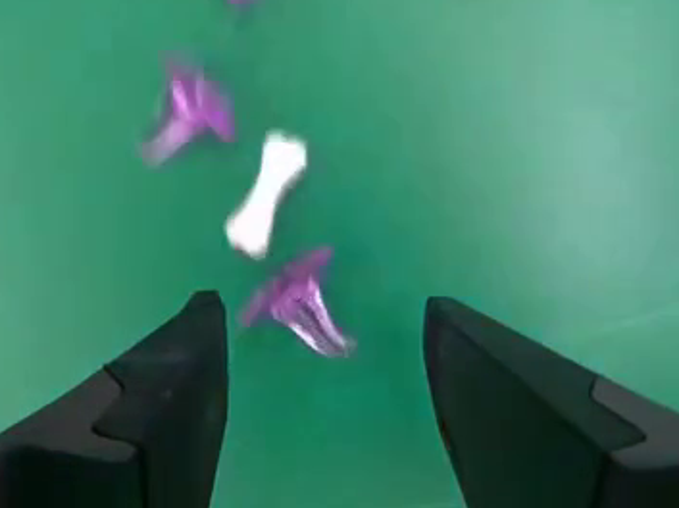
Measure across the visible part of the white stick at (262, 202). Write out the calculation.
Actual span ≈ 2.8 cm
Endpoints: (240, 251), (293, 135)
Span in the image = √((293 − 240)² + (251 − 135)²) = 128 px
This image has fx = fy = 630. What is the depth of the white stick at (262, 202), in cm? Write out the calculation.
Distance = focal length × actual span ÷ span in the image = 630 × 2.8 ÷ 128 = 13.8 cm
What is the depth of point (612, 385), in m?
0.071
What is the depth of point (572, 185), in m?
0.126
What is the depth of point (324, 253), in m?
0.134
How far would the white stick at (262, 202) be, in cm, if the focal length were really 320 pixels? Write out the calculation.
Distance = focal length × actual span ÷ span in the image = 320 × 2.8 ÷ 128 = 7.0 cm
